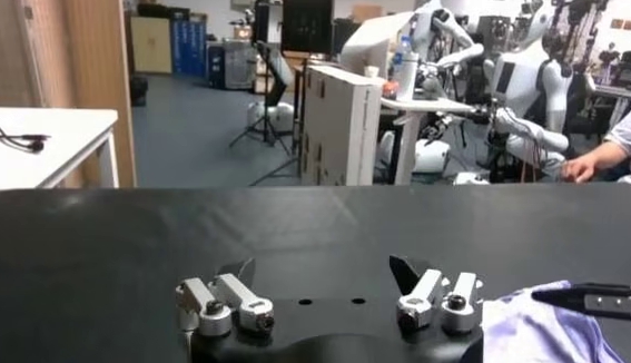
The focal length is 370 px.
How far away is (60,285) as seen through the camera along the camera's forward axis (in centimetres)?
36.0

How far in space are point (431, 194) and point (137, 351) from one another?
0.510m

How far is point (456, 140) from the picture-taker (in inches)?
154.54

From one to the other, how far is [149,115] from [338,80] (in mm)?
3513

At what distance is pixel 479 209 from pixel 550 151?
1536 millimetres

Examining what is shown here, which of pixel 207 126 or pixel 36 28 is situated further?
pixel 207 126

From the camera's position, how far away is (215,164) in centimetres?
297.1

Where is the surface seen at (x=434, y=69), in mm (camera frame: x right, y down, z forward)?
(876, -822, 2685)

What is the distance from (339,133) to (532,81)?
116.5cm

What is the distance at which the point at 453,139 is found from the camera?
3.947 meters

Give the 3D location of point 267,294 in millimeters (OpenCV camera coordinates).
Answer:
(-49, 116, 376)

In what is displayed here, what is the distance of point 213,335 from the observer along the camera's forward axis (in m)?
0.150

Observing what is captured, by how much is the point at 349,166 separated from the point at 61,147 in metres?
0.924

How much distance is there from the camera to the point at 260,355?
138mm

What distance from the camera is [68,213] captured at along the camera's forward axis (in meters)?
0.487

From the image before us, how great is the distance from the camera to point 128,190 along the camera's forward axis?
0.564 meters

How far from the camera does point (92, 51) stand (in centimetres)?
183.2

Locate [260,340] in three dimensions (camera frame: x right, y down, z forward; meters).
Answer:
(-0.022, 0.063, 0.146)

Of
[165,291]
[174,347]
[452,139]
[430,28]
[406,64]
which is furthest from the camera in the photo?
[452,139]

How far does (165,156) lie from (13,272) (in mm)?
2882

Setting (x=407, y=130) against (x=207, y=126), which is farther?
(x=207, y=126)

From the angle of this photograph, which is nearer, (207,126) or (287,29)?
(287,29)

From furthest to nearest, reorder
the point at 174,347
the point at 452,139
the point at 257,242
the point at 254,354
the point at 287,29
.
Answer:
the point at 452,139
the point at 287,29
the point at 257,242
the point at 174,347
the point at 254,354
